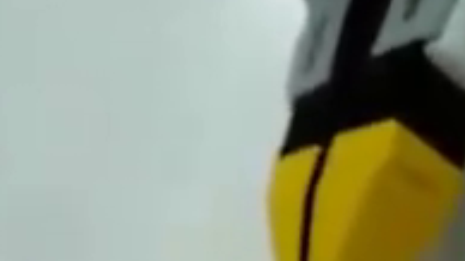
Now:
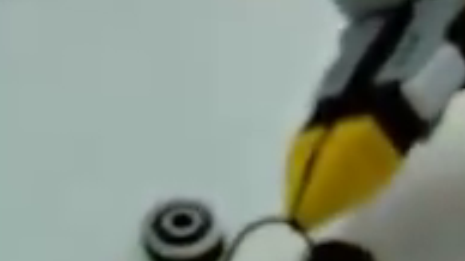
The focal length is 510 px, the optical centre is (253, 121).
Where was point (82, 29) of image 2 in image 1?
out of view
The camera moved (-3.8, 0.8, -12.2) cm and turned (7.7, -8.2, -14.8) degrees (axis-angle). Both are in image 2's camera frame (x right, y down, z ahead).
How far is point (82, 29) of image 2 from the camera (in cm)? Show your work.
Same point in image 1: out of view, so can't triangulate
Depth ≈ 49.5 cm
